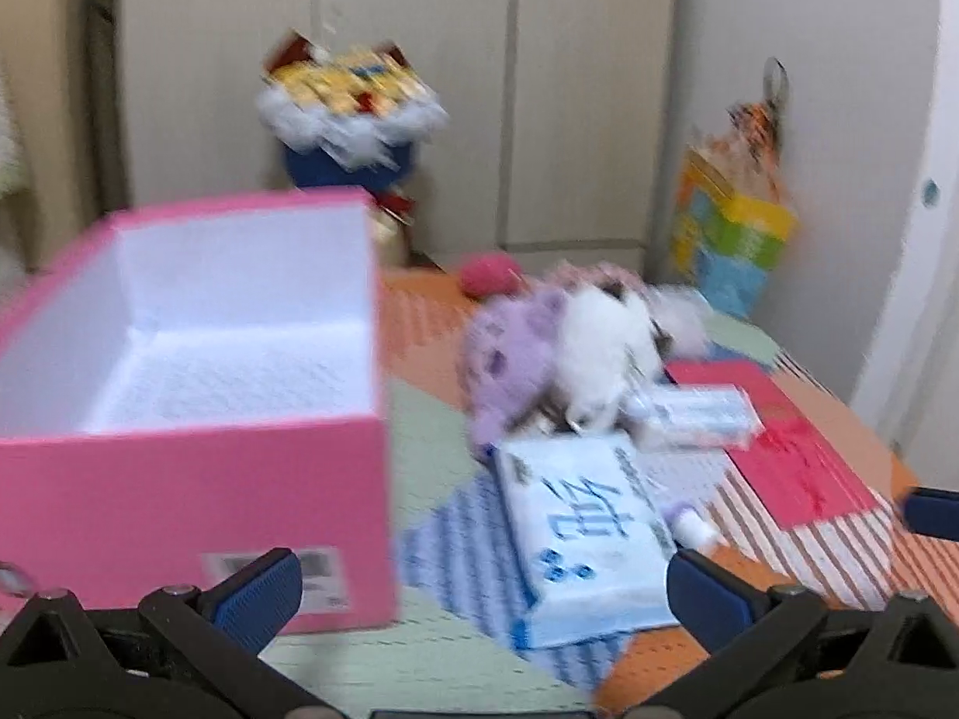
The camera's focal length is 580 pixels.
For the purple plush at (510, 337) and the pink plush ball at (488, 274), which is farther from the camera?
The pink plush ball
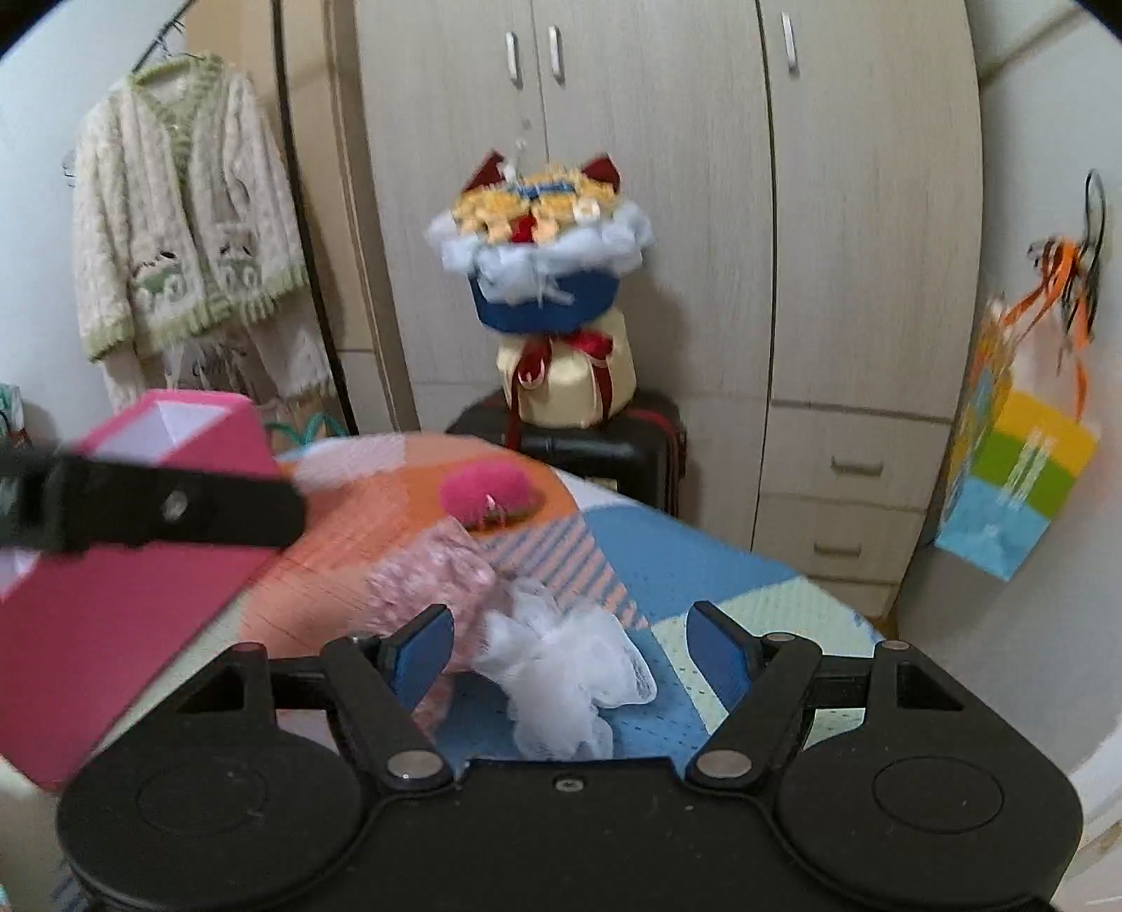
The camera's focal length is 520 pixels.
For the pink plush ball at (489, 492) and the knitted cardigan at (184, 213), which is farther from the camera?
The knitted cardigan
